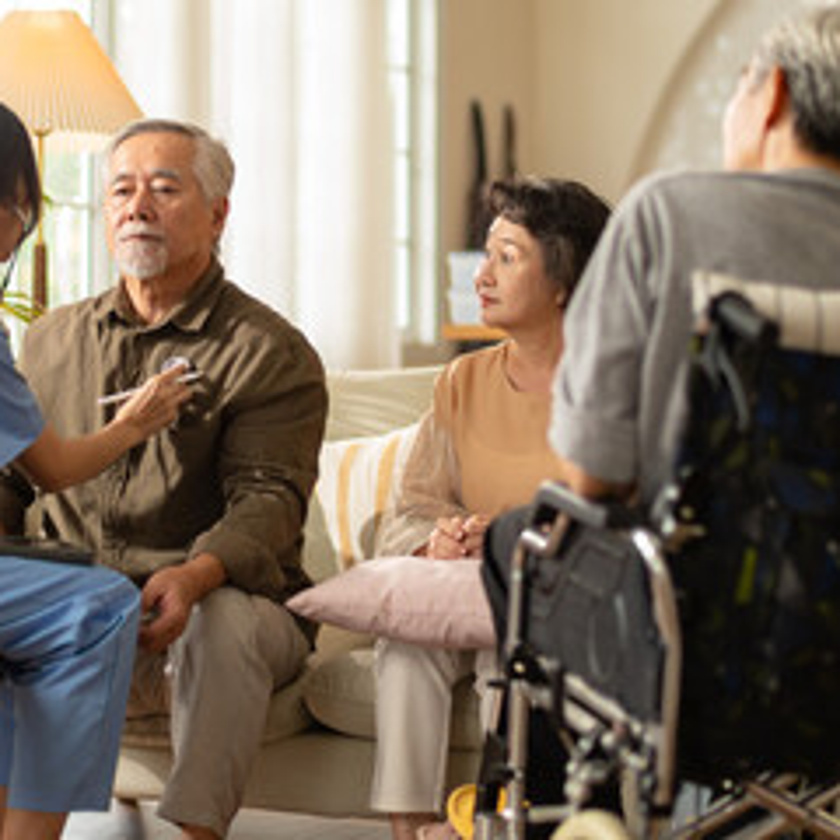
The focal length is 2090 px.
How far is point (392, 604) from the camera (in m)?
2.934
